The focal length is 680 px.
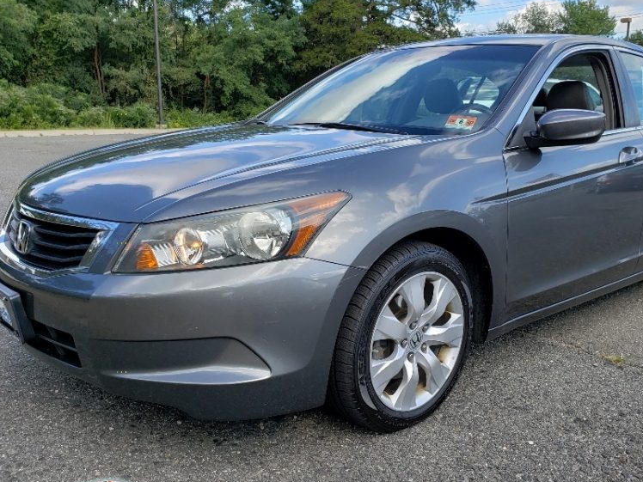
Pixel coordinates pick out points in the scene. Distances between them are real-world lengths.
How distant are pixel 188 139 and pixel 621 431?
85.2 inches

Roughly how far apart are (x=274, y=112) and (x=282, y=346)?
1968 millimetres

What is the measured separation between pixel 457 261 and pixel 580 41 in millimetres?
1553

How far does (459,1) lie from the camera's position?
134 ft

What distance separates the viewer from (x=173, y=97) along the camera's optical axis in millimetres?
38328

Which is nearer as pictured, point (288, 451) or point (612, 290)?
point (288, 451)

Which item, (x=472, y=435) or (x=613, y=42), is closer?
(x=472, y=435)

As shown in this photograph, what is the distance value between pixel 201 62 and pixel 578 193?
1442 inches

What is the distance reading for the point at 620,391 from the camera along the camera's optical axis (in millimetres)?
2837

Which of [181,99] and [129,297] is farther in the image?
[181,99]

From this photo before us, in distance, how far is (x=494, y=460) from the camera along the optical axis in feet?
7.59

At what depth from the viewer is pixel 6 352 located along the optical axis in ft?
10.7

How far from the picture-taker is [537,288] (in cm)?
297

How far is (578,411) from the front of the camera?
2666 millimetres

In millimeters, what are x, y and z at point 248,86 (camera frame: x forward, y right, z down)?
(38811, -4118, -8709)

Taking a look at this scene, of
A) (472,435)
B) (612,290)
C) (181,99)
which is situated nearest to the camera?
(472,435)

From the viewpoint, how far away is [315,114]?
11.4ft

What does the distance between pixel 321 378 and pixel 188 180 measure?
804 mm

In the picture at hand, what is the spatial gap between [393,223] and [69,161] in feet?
5.01

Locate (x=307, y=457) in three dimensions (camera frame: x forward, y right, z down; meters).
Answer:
(2.37, -0.05, 0.75)

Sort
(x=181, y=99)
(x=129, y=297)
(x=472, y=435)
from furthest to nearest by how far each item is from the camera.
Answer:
(x=181, y=99), (x=472, y=435), (x=129, y=297)

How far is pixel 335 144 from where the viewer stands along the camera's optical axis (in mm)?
2702

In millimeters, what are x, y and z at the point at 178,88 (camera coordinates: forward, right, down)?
(37971, -7819, -8380)
